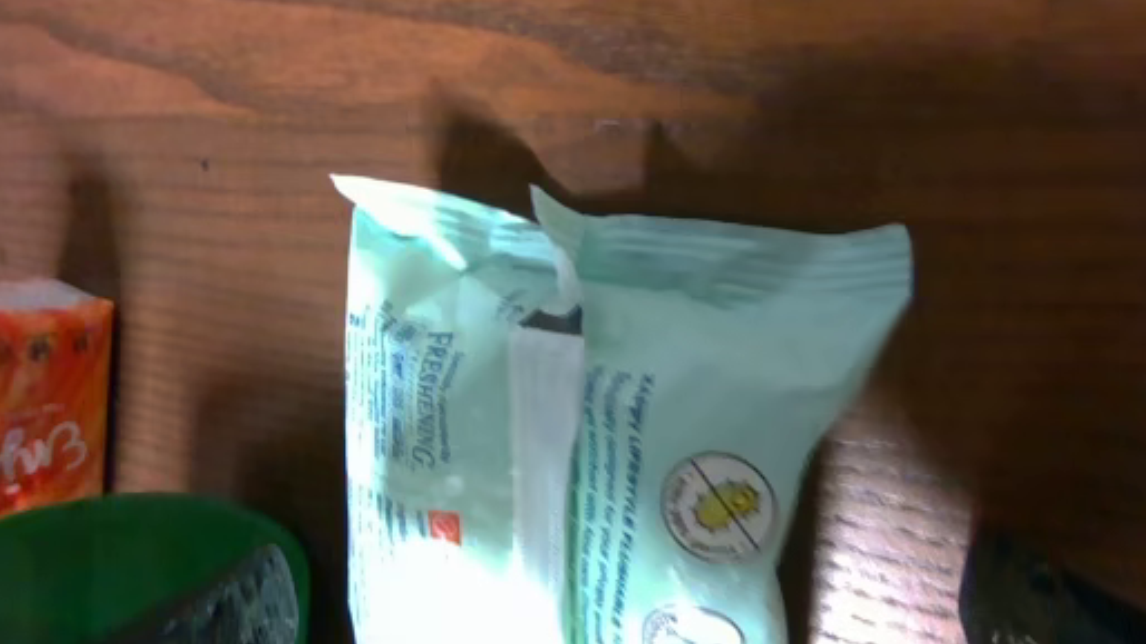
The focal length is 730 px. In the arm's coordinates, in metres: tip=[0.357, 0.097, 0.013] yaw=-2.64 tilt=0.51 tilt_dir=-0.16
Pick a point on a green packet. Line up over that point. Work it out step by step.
Green packet: at (578, 620)
Going straight down, the gripper lands at: (611, 602)
Gap right in the picture ≈ -0.005 m
Gap up in the picture ≈ -0.002 m
Picture right, in the arm's axes = (cos(yaw), sin(yaw)) = (cos(-2.64), sin(-2.64)) = (-0.877, -0.481)
Picture up, in the arm's axes = (-sin(yaw), cos(yaw)) = (0.481, -0.877)
Move = gap right × picture right + gap up × picture up = -0.005 × (-0.877, -0.481) + (-0.002) × (0.481, -0.877) = (0.003, 0.004) m
Target = tip + move = (0.357, 0.097) + (0.003, 0.004) = (0.360, 0.101) m
Length of the move = √(0.003² + 0.004²) = 0.005 m
Lined up before the move (within 0.02 m)? 0.005 < 0.02, so yes
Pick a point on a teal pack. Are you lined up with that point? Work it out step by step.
Teal pack: at (741, 315)
Going straight down, the gripper lands at: (611, 602)
Gap right in the picture ≈ 0.016 m
Gap up in the picture ≈ 0.039 m
Picture right, in the arm's axes = (cos(yaw), sin(yaw)) = (cos(-2.64), sin(-2.64)) = (-0.877, -0.481)
Picture up, in the arm's axes = (-sin(yaw), cos(yaw)) = (0.481, -0.877)
Move = gap right × picture right + gap up × picture up = 0.016 × (-0.877, -0.481) + 0.039 × (0.481, -0.877) = (0.005, -0.042) m
Target = tip + move = (0.357, 0.097) + (0.005, -0.042) = (0.362, 0.055) m
Length of the move = √(0.005² + (-0.042)²) = 0.042 m
Lined up (within 0.02 m)? 0.042 ≥ 0.02, so no
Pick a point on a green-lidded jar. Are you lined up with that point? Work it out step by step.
Green-lidded jar: at (23, 593)
Going straight down, the gripper lands at: (611, 602)
Gap right in the picture ≈ -0.101 m
Gap up in the picture ≈ -0.011 m
Picture right, in the arm's axes = (cos(yaw), sin(yaw)) = (cos(-2.64), sin(-2.64)) = (-0.877, -0.481)
Picture up, in the arm's axes = (-sin(yaw), cos(yaw)) = (0.481, -0.877)
Move = gap right × picture right + gap up × picture up = -0.101 × (-0.877, -0.481) + (-0.011) × (0.481, -0.877) = (0.083, 0.058) m
Target = tip + move = (0.357, 0.097) + (0.083, 0.058) = (0.440, 0.155) m
Length of the move = √(0.083² + 0.058²) = 0.101 m
Lined up (within 0.02 m)? 0.101 ≥ 0.02, so no
